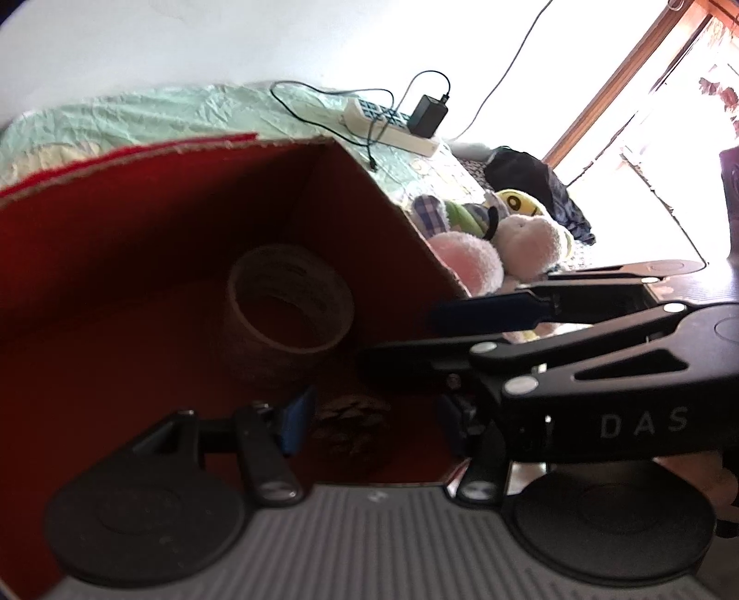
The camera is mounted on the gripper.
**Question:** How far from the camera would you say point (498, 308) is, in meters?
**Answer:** 0.15

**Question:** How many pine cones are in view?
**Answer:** Just one.

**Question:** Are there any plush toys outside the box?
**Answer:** Yes, there are.

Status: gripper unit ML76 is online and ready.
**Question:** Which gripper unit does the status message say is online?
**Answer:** The gripper unit that is online is ML76.

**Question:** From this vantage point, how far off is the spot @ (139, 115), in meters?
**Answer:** 0.32

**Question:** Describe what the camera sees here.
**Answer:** A black gripper reaches over an open box with a dark red inside, which holds a translucent ring and a brown, scaly object. Behind the box are a pale green cloth, some plush toys, a dark bag and electrical cords by a white wall. Bright light comes in on the right.

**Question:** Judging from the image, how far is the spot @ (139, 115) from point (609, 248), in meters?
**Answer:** 3.04

